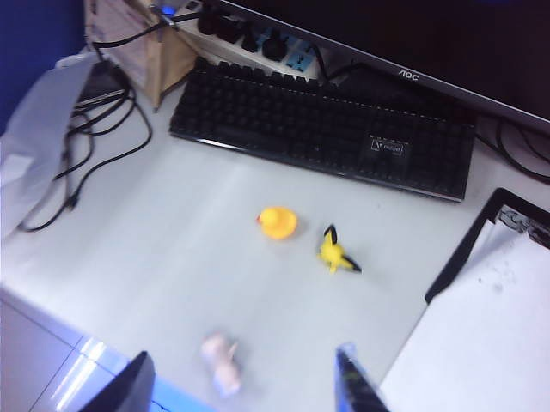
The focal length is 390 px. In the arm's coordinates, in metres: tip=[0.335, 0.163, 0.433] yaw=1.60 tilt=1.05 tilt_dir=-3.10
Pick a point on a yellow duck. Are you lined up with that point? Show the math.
Yellow duck: at (278, 221)
Spot straight below the gripper: (284, 405)
Offset right in the image ≈ -0.010 m
Offset up in the image ≈ 0.212 m
Image right, in the arm's axes = (cos(yaw), sin(yaw)) = (cos(1.60), sin(1.60)) = (-0.029, 1.000)
Image up, in the arm's axes = (-sin(yaw), cos(yaw)) = (-1.000, -0.029)
Move = offset right × image right + offset up × image up = -0.010 × (-0.029, 1.000) + 0.212 × (-1.000, -0.029) = (-0.212, -0.016) m
Target = tip + move = (0.335, 0.163) + (-0.212, -0.016) = (0.123, 0.147) m
Length of the move = √((-0.212)² + (-0.016)²) = 0.213 m
Lined up (within 0.02 m)? 0.213 ≥ 0.02, so no
